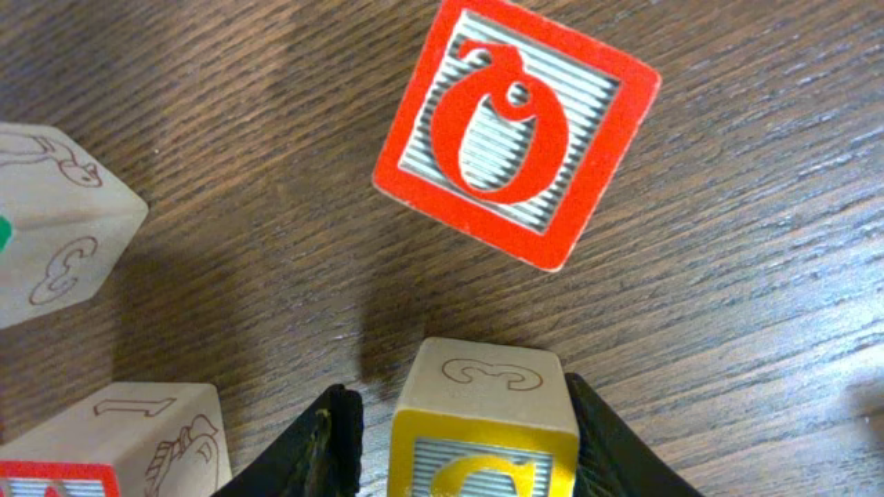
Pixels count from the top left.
From the end effector fingertips to the cube @ (486, 435) it is 0.03 m.
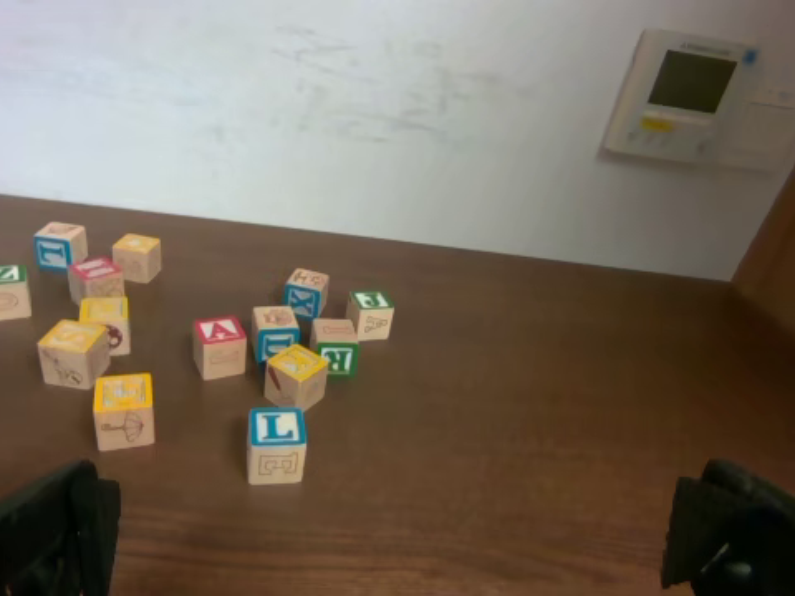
From the end effector fingertips to the blue-faced cube @ (307, 283) it is 0.36 m.
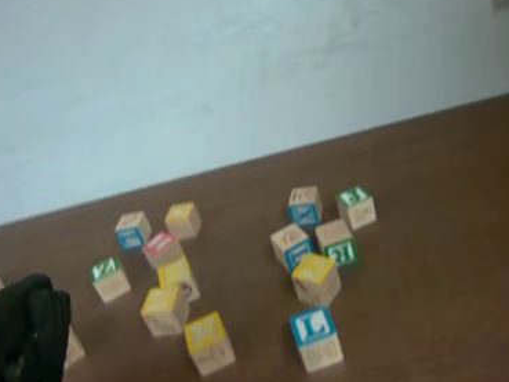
From the end effector fingertips to the blue-faced cube @ (290, 242) it is 0.36 m.
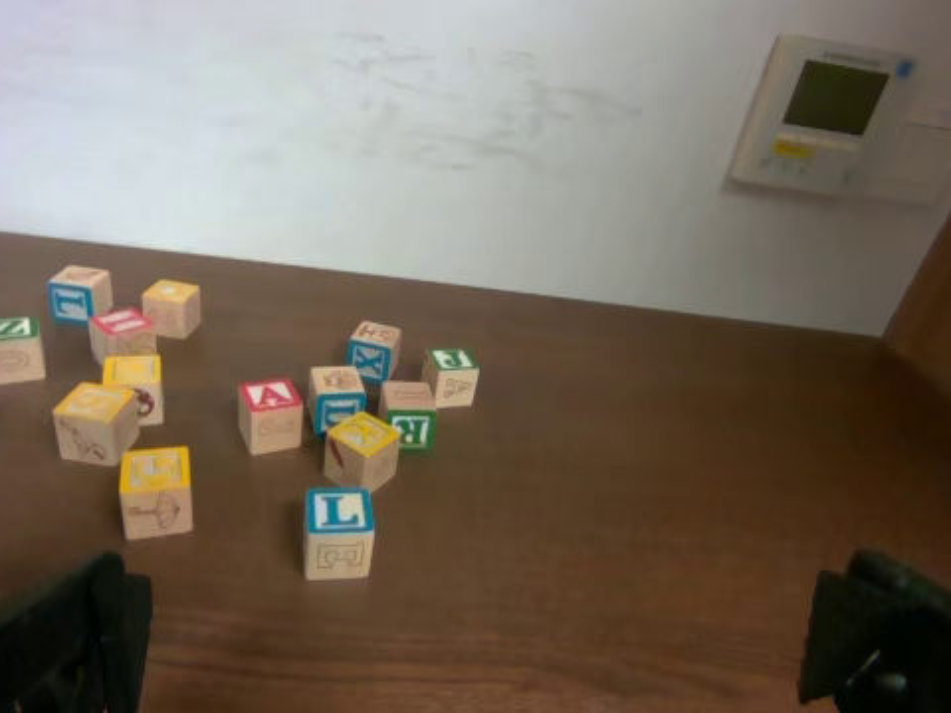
From the end effector fingertips to the blue-faced cube @ (375, 339) it is 0.36 m.
